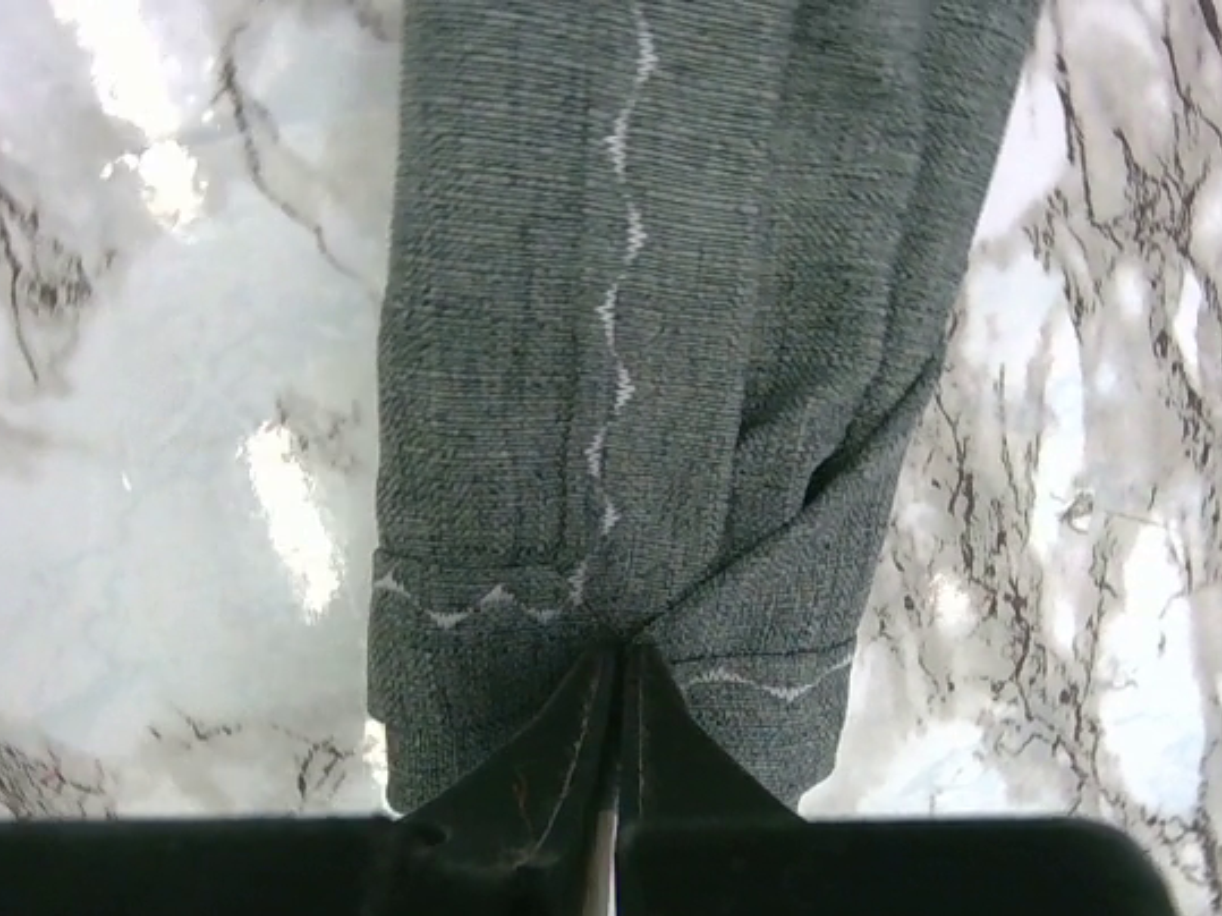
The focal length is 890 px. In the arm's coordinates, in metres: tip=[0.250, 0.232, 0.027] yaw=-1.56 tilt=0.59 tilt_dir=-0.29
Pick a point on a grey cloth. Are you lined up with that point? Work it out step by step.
Grey cloth: pixel (685, 221)
Where the gripper would land: (609, 631)
Gap right in the picture ≈ 0.010 m
Gap up in the picture ≈ 0.070 m
Picture right, in the arm's axes = (cos(yaw), sin(yaw)) = (cos(-1.56), sin(-1.56)) = (0.011, -1.000)
Picture up, in the arm's axes = (-sin(yaw), cos(yaw)) = (1.000, 0.011)
Move = gap right · picture right + gap up · picture up = 0.010 · (0.011, -1.000) + 0.070 · (1.000, 0.011) = (0.070, -0.009) m
New position = tip + move = (0.250, 0.232) + (0.070, -0.009) = (0.320, 0.223) m
Length of the move = √(0.070² + (-0.009)²) = 0.071 m
Lined up (within 0.02 m)? 0.071 ≥ 0.02, so no
